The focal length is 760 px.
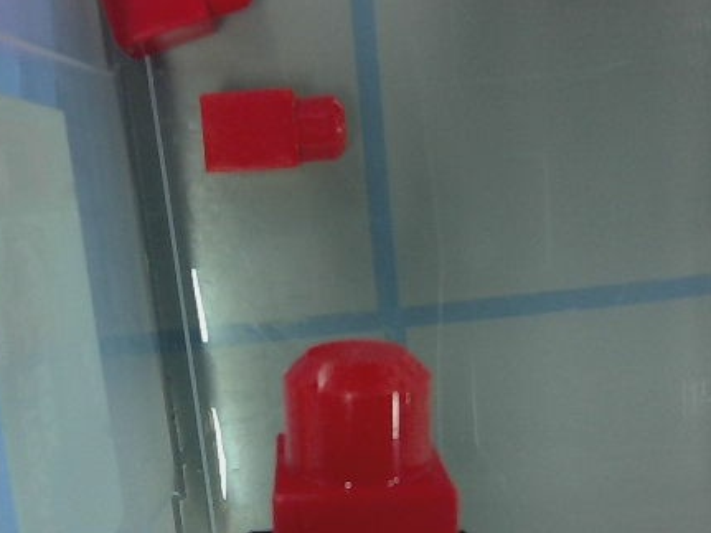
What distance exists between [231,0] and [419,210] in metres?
0.118

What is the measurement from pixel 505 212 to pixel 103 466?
20.2 cm

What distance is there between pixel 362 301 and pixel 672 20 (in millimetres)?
181

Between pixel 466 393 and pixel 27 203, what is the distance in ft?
0.695

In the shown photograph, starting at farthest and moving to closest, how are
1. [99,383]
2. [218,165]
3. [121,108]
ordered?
1. [121,108]
2. [218,165]
3. [99,383]

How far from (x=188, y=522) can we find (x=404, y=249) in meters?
0.160

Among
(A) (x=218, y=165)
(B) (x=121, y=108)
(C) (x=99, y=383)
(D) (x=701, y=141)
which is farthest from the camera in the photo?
(D) (x=701, y=141)

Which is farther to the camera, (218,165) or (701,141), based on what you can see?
(701,141)

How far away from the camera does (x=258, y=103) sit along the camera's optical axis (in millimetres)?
297

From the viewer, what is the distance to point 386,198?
1.124 feet

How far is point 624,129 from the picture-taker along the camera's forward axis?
1.150ft

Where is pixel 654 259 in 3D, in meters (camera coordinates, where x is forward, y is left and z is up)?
(0.357, -0.134, 0.003)

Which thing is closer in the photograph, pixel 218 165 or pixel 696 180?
pixel 218 165

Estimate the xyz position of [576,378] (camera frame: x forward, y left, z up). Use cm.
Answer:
(35.8, -10.1, -5.2)

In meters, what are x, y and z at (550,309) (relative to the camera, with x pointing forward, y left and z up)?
(0.354, -0.088, -0.020)

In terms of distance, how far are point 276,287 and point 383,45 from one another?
0.115 meters

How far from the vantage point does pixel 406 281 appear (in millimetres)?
346

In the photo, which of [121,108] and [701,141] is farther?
[701,141]

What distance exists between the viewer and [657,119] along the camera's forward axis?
35.2 centimetres

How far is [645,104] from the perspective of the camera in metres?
0.351

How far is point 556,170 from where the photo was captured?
34.9 cm

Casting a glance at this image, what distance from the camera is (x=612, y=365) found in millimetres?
359

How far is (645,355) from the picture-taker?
36.0 centimetres
